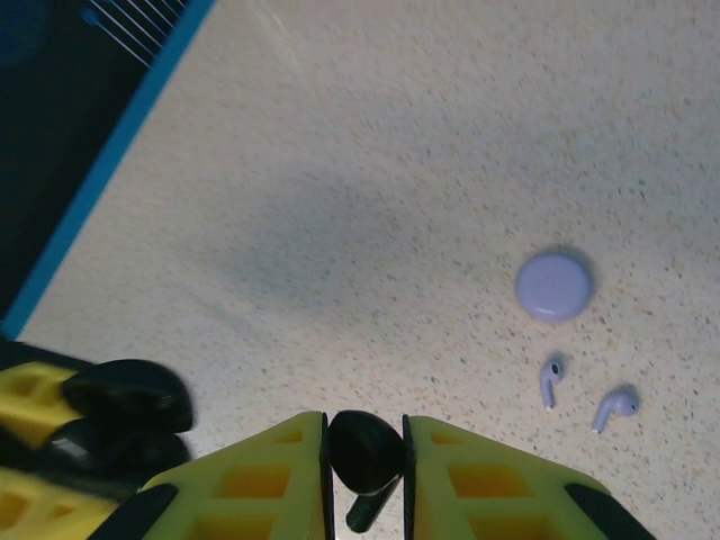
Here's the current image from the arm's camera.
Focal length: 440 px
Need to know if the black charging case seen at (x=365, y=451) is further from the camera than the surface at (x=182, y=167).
No.

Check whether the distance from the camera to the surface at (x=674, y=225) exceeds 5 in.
Yes.

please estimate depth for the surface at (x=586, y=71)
Around 14.1 in.

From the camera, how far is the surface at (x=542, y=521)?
The surface at (x=542, y=521) sits about 2.2 in away.

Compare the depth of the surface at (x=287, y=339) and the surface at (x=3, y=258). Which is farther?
That would be the surface at (x=3, y=258).

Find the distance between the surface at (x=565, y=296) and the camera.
The depth is 11.5 in.

